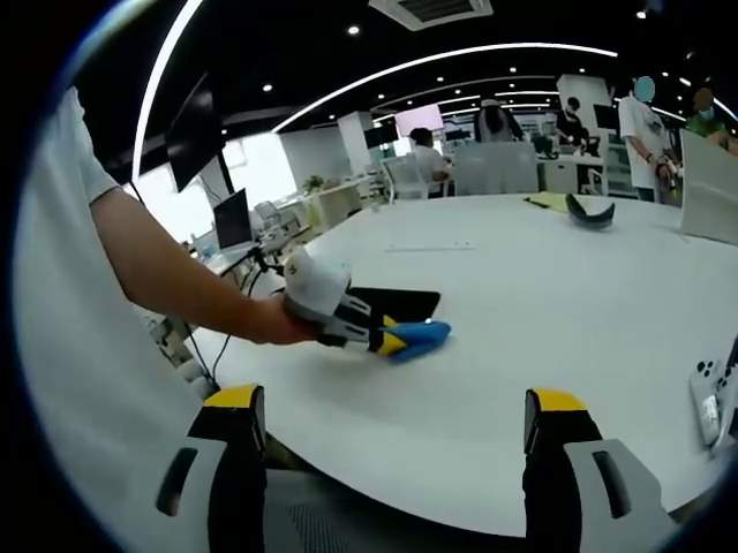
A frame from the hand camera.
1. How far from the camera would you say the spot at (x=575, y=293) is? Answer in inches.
approx. 13.4 in
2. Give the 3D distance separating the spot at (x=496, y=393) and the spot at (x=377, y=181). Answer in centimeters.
approx. 523.3 cm
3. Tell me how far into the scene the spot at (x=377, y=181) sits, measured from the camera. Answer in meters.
approx. 4.939 m
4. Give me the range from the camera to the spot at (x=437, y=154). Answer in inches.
approx. 83.9 in
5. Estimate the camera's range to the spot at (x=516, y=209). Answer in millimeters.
approx. 788 mm
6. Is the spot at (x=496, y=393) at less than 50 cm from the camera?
yep
